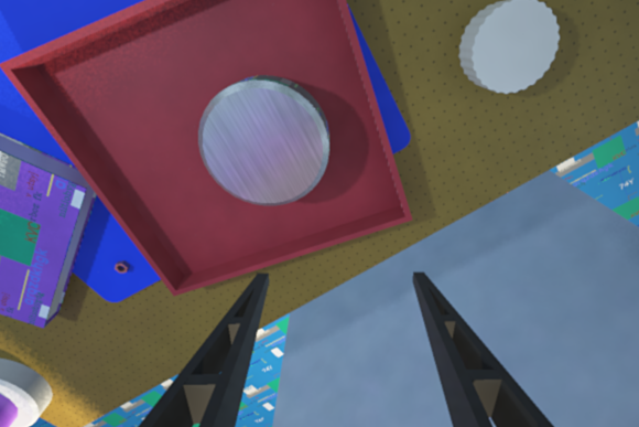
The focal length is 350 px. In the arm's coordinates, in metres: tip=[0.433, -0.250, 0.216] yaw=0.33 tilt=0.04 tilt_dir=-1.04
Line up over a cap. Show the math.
Cap: pixel (509, 44)
Where the gripper would land: (336, 153)
Gap right in the image ~ 0.108 m
Gap up in the image ~ 0.076 m
Image right, in the arm's axes = (cos(yaw), sin(yaw)) = (cos(0.33), sin(0.33)) = (0.946, 0.324)
Image up, in the arm's axes = (-sin(yaw), cos(yaw)) = (-0.324, 0.946)
Move = gap right * image right + gap up * image up = 0.108 * (0.946, 0.324) + 0.076 * (-0.324, 0.946) = (0.078, 0.107) m
Goal = tip + move = (0.433, -0.250) + (0.078, 0.107) = (0.511, -0.143) m
Length of the move = sqrt(0.078**2 + 0.107**2) = 0.132 m
Lined up to begin with (within 0.02 m)? 0.132 >= 0.02, so no
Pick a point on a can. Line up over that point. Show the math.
Can: pixel (264, 140)
Where the gripper would land: (336, 153)
Gap right in the image ~ -0.046 m
Gap up in the image ~ 0.020 m
Image right, in the arm's axes = (cos(yaw), sin(yaw)) = (cos(0.33), sin(0.33)) = (0.946, 0.324)
Image up, in the arm's axes = (-sin(yaw), cos(yaw)) = (-0.324, 0.946)
Move = gap right * image right + gap up * image up = -0.046 * (0.946, 0.324) + 0.020 * (-0.324, 0.946) = (-0.050, 0.004) m
Goal = tip + move = (0.433, -0.250) + (-0.050, 0.004) = (0.383, -0.246) m
Length of the move = sqrt((-0.050)**2 + 0.004**2) = 0.050 m
Lined up to begin with (within 0.02 m)? 0.050 >= 0.02, so no
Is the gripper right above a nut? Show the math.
Nut: pixel (120, 268)
Where the gripper would land: (336, 153)
Gap right in the image ~ -0.190 m
Gap up in the image ~ -0.105 m
Image right, in the arm's axes = (cos(yaw), sin(yaw)) = (cos(0.33), sin(0.33)) = (0.946, 0.324)
Image up, in the arm's axes = (-sin(yaw), cos(yaw)) = (-0.324, 0.946)
Move = gap right * image right + gap up * image up = -0.190 * (0.946, 0.324) + (-0.105) * (-0.324, 0.946) = (-0.146, -0.161) m
Goal = tip + move = (0.433, -0.250) + (-0.146, -0.161) = (0.287, -0.411) m
Length of the move = sqrt((-0.146)**2 + (-0.161)**2) = 0.217 m
Lined up (within 0.02 m)? 0.217 >= 0.02, so no
